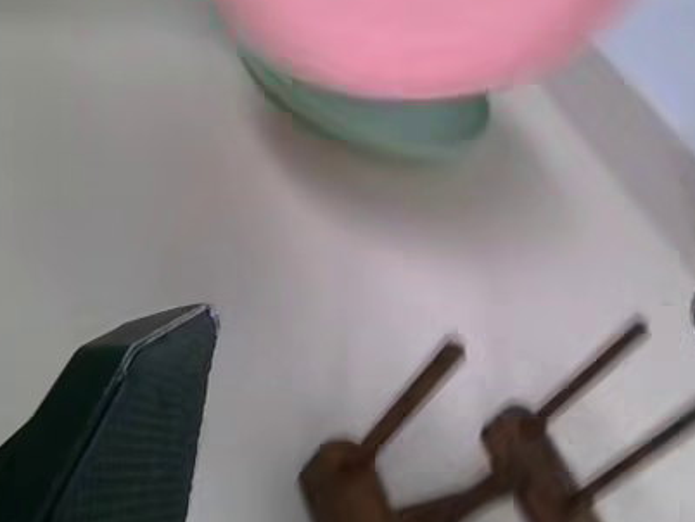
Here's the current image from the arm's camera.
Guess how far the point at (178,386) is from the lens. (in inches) Roughly 3.4 in from the viewpoint.
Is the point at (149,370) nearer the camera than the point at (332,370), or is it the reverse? The point at (149,370) is closest.
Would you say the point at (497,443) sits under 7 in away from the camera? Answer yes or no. no
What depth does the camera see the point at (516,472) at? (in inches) The camera is 11.2 in from the point at (516,472).
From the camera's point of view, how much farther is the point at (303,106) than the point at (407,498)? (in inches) Around 5.0 in, I think.
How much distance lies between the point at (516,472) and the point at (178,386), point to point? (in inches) 9.0 in
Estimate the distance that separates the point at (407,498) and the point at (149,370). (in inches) ~8.2 in
